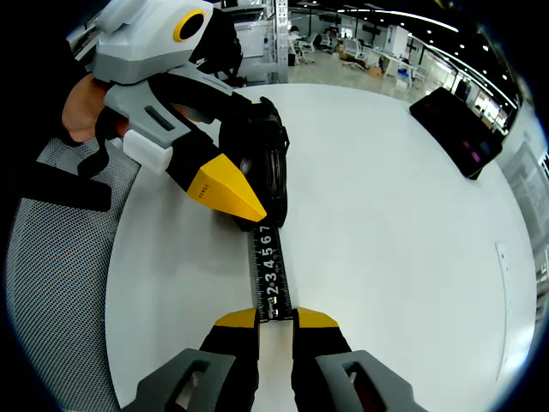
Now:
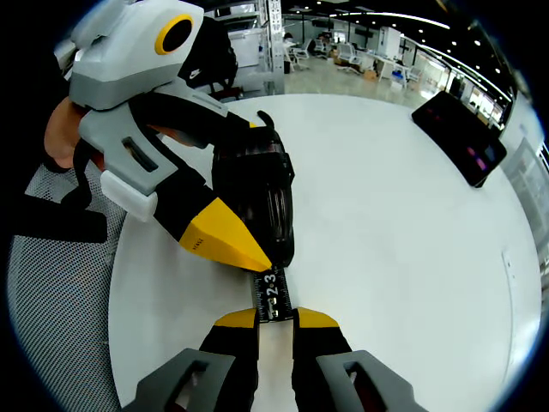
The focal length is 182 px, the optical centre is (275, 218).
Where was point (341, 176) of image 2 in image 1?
[338, 158]
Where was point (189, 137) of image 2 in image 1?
[197, 113]
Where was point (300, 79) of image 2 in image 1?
[304, 72]
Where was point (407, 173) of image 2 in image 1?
[401, 161]
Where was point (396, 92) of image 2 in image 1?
[401, 90]
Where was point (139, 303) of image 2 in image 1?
[138, 272]
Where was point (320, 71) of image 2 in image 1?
[325, 65]
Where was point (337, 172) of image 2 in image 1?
[334, 155]
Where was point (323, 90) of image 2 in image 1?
[327, 84]
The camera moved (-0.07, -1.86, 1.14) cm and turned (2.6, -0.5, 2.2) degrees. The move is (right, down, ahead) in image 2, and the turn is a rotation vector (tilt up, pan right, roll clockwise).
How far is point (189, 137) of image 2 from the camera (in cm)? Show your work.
Same point in image 1: (197, 113)
Lens distortion: too large to triangulate
Estimated depth ≈ 13.9 cm
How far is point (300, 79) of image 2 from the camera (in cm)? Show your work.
Same point in image 1: (304, 72)
Lens distortion: too large to triangulate
Estimated depth ≈ 238.3 cm
